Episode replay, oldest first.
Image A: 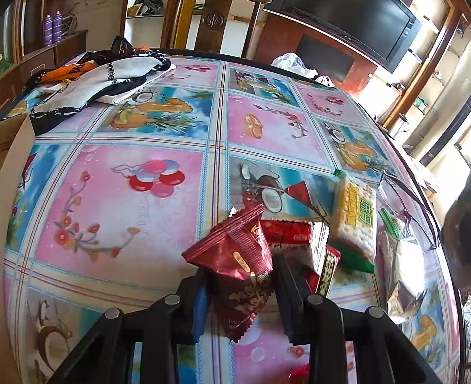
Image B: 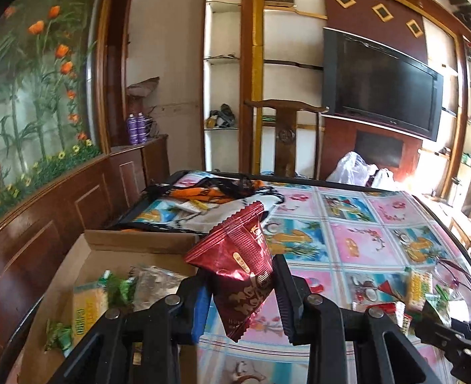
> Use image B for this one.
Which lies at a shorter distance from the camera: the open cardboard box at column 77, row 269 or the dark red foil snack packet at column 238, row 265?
The dark red foil snack packet
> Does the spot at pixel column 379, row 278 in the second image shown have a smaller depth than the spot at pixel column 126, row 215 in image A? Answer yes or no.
No
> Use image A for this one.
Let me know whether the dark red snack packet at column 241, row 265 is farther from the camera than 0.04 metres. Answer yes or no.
Yes
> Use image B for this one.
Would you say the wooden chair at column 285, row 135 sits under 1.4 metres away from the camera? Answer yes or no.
Yes
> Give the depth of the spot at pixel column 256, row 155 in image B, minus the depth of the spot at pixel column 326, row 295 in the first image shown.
1.379 metres
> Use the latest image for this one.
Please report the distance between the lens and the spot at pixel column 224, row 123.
1.399 metres
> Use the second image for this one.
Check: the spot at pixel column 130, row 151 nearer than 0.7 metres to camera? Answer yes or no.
No
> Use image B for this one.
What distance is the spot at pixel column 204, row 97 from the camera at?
1.279 metres
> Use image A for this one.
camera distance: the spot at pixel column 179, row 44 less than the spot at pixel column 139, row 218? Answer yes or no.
No
